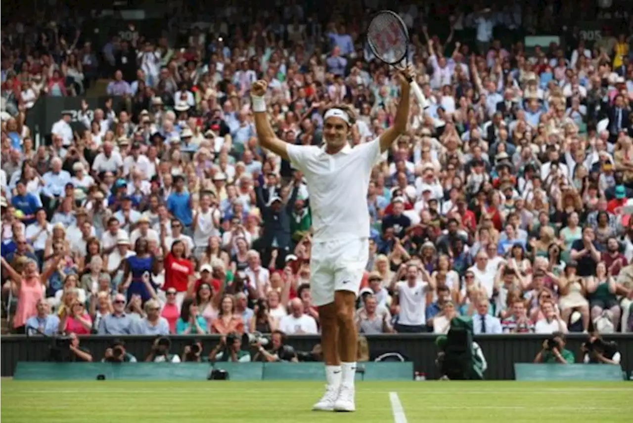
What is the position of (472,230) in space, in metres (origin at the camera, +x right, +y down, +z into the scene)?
(2.26, 0.28, 25.47)

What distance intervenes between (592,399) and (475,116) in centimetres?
1674

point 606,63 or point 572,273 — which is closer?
point 572,273

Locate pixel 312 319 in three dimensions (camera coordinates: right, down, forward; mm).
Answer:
(-48, 1402, 22703)

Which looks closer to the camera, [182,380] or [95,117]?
[182,380]

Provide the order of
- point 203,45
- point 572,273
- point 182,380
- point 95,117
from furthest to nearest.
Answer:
point 203,45 > point 95,117 > point 572,273 > point 182,380

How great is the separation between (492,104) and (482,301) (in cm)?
915

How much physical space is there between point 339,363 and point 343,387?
26 centimetres

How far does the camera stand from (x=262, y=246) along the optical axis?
2553cm

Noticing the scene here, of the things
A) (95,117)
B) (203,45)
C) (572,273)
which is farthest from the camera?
(203,45)

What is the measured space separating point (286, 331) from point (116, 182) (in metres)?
5.92

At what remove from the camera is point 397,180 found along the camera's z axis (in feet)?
89.3

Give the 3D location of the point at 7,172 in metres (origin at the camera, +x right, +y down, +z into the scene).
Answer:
(-4.90, -0.62, 27.89)

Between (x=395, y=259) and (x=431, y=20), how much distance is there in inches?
548

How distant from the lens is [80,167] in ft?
90.5

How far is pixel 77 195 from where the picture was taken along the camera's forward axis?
2714 centimetres

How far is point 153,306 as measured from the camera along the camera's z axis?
22188 mm

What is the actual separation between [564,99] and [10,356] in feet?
41.5

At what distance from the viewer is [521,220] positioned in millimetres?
25828

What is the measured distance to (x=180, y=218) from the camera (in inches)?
1033

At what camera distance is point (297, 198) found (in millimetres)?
26062

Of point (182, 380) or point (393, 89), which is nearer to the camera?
point (182, 380)

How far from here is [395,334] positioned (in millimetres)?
21672
